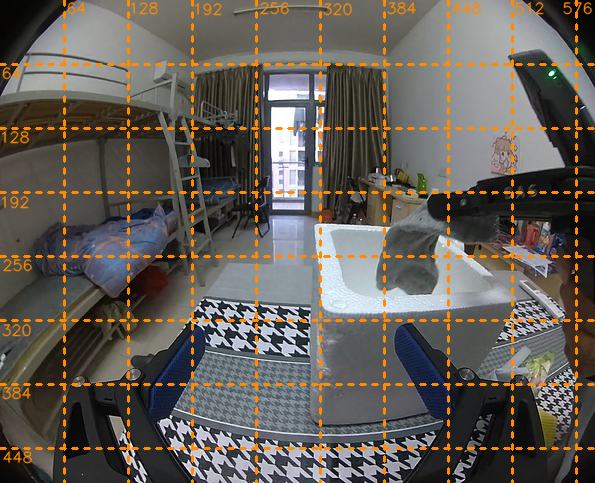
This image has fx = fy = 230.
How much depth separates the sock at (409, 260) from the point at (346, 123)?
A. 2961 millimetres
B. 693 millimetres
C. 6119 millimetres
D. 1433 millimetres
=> A. 2961 millimetres
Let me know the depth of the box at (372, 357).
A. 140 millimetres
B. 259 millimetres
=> A. 140 millimetres
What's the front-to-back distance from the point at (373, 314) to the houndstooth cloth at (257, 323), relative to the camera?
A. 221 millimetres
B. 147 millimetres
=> A. 221 millimetres
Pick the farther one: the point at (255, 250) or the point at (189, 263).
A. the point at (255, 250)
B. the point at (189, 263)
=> A. the point at (255, 250)
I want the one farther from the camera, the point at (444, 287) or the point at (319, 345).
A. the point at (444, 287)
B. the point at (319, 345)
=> A. the point at (444, 287)
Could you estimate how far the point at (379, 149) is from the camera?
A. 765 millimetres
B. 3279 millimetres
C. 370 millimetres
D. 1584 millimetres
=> B. 3279 millimetres
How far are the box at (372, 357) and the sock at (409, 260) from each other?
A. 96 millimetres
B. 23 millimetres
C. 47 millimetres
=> A. 96 millimetres
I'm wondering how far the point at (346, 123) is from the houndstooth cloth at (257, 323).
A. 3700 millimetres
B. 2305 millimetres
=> A. 3700 millimetres
